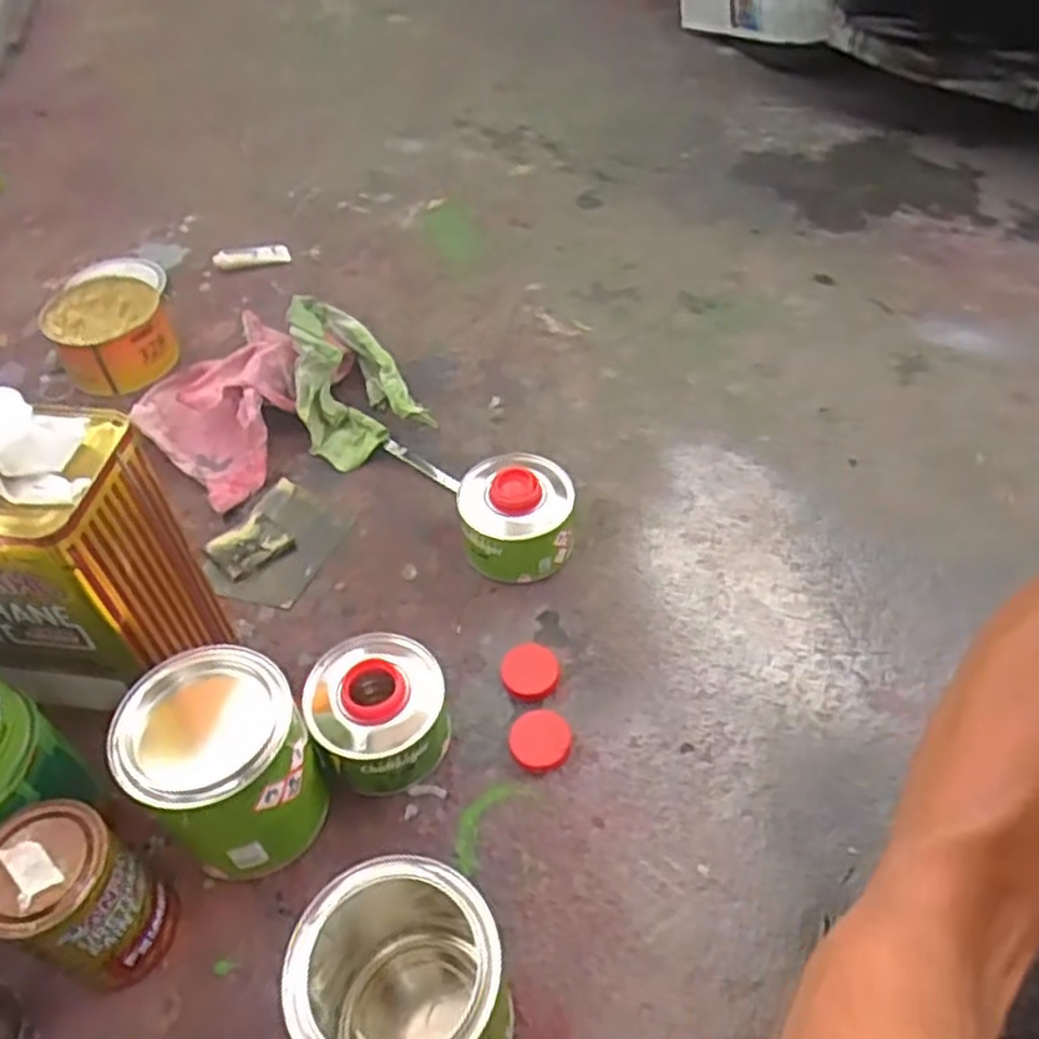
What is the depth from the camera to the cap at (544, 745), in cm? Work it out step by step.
Opposite edges: (508, 741), (573, 741)
True span across the line of sight ≈ 5.0 cm
Span in the image = 573 − 508 = 65 px
Focal length ≈ 840 px
Depth = focal length × true span / span in the image = 840 × 5.0 / 65 = 64.6 cm
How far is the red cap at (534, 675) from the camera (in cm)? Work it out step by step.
Opposite edges: (499, 671), (561, 671)
True span across the line of sight ≈ 4.9 cm
Span in the image = 561 − 499 = 62 px
Depth = focal length × true span / span in the image = 840 × 4.9 / 62 = 66.4 cm
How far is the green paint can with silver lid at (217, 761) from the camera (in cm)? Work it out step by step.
Opposite edges: (146, 673), (314, 842)
True span across the line of sight ≈ 15.9 cm
Span in the image = √((314 − 146)² + (842 − 673)²) = 238 px
Depth = focal length × true span / span in the image = 840 × 15.9 / 238 = 56.1 cm
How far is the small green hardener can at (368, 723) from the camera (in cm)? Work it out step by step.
Opposite edges: (376, 632), (376, 796)
True span across the line of sight ≈ 12.3 cm
Span in the image = 796 − 632 = 164 px
Depth = focal length × true span / span in the image = 840 × 12.3 / 164 = 63.0 cm
